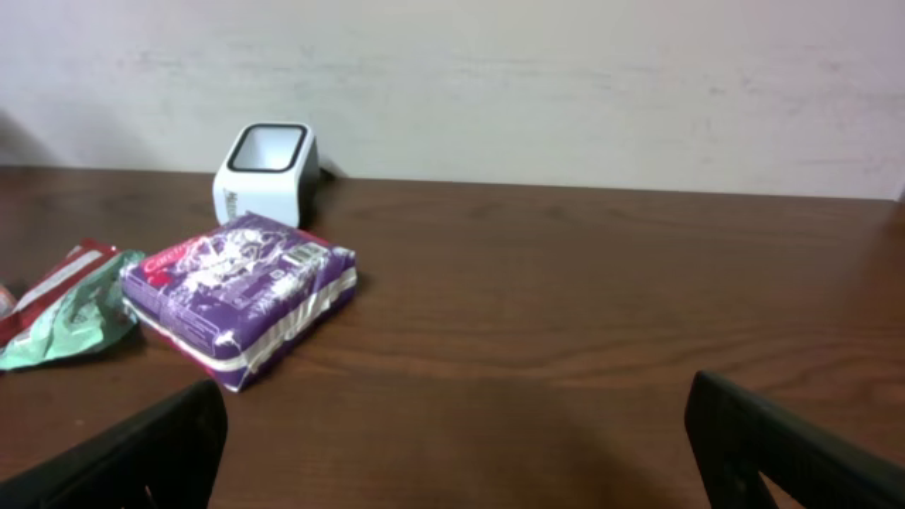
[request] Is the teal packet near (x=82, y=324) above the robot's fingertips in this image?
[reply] yes
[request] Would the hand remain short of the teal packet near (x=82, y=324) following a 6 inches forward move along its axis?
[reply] yes
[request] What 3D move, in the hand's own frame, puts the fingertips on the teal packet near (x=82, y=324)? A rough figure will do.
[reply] left by 10 inches, down by 4 inches and forward by 7 inches
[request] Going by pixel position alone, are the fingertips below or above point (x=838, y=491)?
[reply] above
